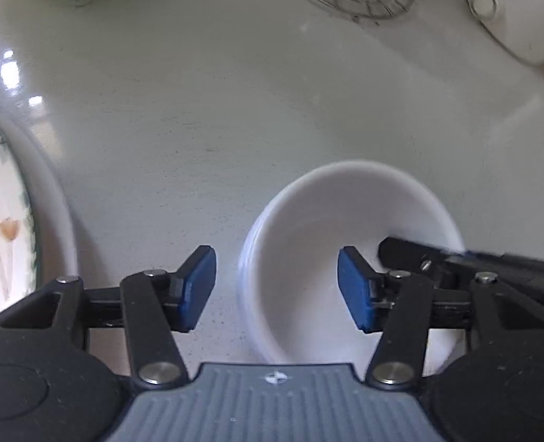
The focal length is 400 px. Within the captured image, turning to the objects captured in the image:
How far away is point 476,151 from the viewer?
0.319m

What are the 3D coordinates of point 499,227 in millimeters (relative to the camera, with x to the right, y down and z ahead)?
(196, 12, 305)

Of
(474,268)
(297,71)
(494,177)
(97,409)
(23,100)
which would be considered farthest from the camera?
(494,177)

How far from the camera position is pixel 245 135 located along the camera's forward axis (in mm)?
255

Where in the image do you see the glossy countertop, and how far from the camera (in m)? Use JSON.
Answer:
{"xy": [226, 85], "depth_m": 0.260}

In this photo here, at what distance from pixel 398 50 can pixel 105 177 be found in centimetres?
26.9

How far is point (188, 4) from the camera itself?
26.8cm

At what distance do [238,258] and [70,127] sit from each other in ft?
0.433

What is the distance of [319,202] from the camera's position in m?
0.202

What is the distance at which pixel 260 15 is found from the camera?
28.5 cm

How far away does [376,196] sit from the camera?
207mm

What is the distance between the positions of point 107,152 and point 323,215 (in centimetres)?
13.3

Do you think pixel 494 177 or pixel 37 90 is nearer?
pixel 37 90

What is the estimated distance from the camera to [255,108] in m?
0.262

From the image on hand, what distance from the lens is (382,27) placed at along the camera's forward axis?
324 millimetres

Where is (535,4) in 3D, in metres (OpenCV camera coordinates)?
(0.288, -0.222, 0.311)

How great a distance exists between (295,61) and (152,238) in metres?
0.168

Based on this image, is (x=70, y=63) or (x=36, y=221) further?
(x=70, y=63)
